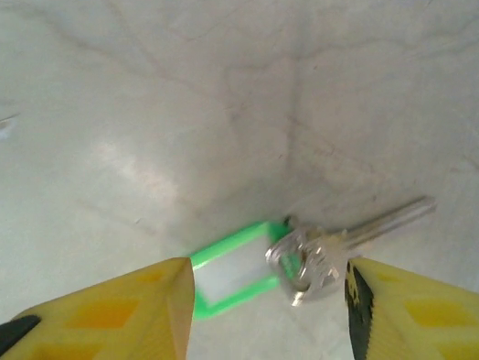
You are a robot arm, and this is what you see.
How deep is the green-tagged key @ (308,263) relative to the fingertips, in the gripper's pointing direction? Use mm.
roughly 18 millimetres
Does the ray from the fingers go within 40 millimetres of the green-tagged key @ (308,263)? Answer yes or no.
yes
